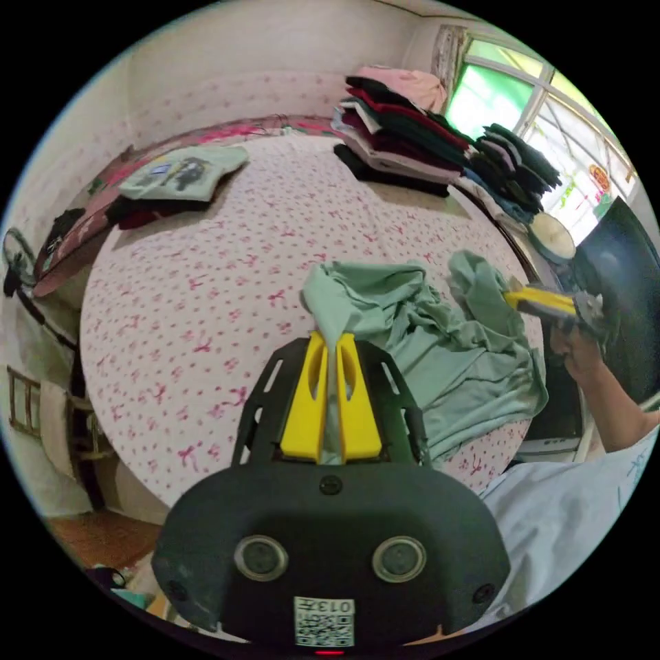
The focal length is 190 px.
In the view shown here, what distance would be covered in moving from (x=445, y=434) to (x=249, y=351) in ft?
0.94

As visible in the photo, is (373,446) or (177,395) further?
(177,395)

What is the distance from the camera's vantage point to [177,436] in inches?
6.77

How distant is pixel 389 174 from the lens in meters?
0.45

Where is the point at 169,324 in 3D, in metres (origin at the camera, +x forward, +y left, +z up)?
(0.223, 0.238, 0.014)

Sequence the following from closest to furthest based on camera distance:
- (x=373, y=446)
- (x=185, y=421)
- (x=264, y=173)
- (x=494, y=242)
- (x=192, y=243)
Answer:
1. (x=373, y=446)
2. (x=185, y=421)
3. (x=192, y=243)
4. (x=264, y=173)
5. (x=494, y=242)

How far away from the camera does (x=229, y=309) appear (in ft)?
0.81

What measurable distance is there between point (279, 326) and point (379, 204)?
1.321 ft

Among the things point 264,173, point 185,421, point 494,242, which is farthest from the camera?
point 494,242

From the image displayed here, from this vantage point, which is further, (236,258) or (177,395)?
(236,258)

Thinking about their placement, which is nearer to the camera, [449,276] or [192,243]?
[192,243]

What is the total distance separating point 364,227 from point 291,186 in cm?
23.0

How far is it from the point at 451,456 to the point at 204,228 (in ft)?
1.92

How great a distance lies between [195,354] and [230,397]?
0.08 meters

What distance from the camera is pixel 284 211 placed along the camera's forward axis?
13.71 inches

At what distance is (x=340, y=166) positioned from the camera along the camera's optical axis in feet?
1.60

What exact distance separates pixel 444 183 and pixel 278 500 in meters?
0.81

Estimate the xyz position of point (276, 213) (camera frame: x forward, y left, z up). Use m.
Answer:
(0.342, 0.115, 0.247)

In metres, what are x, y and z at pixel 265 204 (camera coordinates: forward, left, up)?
(0.351, 0.146, 0.282)

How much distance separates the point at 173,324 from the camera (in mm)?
224

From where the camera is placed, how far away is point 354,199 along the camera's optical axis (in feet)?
1.33

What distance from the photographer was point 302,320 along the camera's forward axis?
0.26 metres

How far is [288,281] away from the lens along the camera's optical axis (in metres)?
0.28
